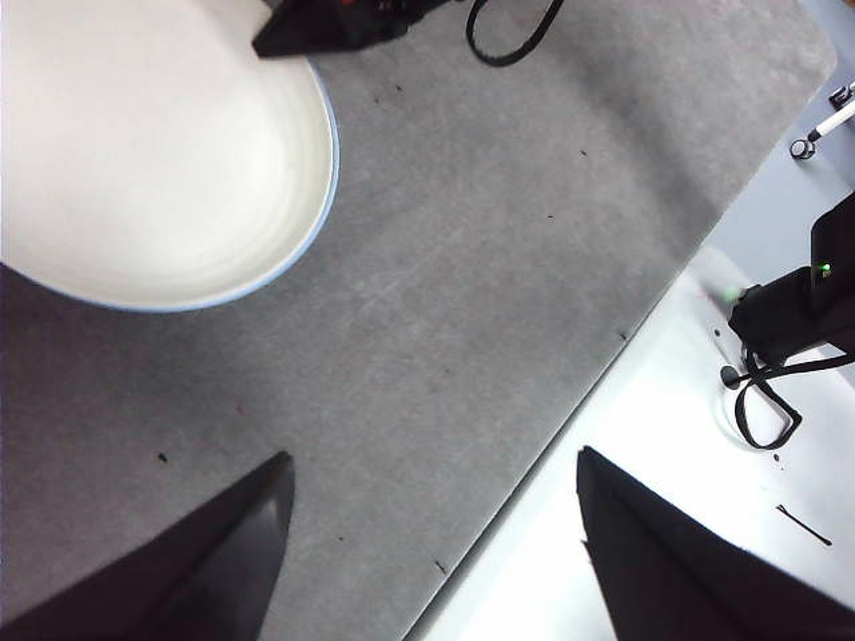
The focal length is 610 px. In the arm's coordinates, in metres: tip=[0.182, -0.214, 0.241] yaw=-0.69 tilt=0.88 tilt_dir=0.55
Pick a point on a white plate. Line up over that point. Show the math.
White plate: at (170, 156)
Where the gripper would land: (283, 562)
Gap right in the image ≈ -0.083 m
Gap up in the image ≈ 0.179 m
Image right, in the arm's axes = (cos(yaw), sin(yaw)) = (cos(-0.69), sin(-0.69)) = (0.771, -0.637)
Image up, in the arm's axes = (-sin(yaw), cos(yaw)) = (0.637, 0.771)
Move = gap right × image right + gap up × image up = -0.083 × (0.771, -0.637) + 0.179 × (0.637, 0.771) = (0.050, 0.191) m
New position = tip + move = (0.182, -0.214) + (0.050, 0.191) = (0.232, -0.023) m
Length of the move = √(0.050² + 0.191²) = 0.197 m
Lined up before the move (within 0.02 m)? 0.197 ≥ 0.02, so no
